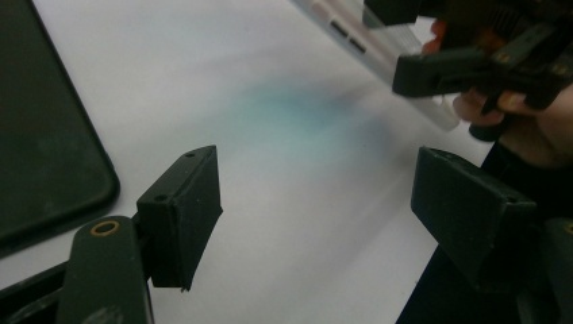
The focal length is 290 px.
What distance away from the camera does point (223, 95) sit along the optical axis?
8.00 inches

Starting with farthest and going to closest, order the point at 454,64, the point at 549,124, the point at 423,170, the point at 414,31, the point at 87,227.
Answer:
the point at 414,31, the point at 549,124, the point at 454,64, the point at 423,170, the point at 87,227

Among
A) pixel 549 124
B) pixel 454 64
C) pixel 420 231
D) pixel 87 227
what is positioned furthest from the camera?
pixel 420 231

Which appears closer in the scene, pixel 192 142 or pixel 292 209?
pixel 192 142

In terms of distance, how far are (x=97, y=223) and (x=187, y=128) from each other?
122 millimetres

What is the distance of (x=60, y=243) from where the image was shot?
13.0 cm

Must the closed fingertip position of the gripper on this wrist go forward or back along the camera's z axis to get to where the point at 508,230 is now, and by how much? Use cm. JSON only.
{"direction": "back", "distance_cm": 4.2}

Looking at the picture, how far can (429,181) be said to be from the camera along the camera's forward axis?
3.80 inches

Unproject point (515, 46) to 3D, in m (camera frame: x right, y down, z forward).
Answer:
(0.115, -0.058, 0.146)

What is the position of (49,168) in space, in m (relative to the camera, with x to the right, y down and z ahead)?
(-0.106, 0.003, 0.130)

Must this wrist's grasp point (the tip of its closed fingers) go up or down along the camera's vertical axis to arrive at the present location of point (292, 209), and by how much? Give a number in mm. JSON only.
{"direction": "down", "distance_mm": 31}

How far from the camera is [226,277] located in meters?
0.163

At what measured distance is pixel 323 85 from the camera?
10.32 inches

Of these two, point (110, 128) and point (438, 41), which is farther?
point (438, 41)

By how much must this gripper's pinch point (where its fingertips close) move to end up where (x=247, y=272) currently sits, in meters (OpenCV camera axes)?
(-0.032, 0.062, 0.058)

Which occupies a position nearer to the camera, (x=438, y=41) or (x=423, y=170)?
(x=423, y=170)

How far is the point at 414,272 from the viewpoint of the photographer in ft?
0.792

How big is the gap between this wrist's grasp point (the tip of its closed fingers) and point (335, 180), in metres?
0.123

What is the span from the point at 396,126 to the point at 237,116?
17.7cm

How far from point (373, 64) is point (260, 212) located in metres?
0.110

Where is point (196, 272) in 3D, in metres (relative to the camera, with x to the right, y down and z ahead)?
(-0.048, 0.059, 0.156)

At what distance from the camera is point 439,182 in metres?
0.091

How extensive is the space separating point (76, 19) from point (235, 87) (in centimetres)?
10.0

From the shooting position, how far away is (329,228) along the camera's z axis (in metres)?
0.211

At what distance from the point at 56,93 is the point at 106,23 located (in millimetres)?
62

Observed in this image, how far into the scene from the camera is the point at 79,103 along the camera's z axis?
0.480 ft

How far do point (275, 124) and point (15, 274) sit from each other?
16.0 cm
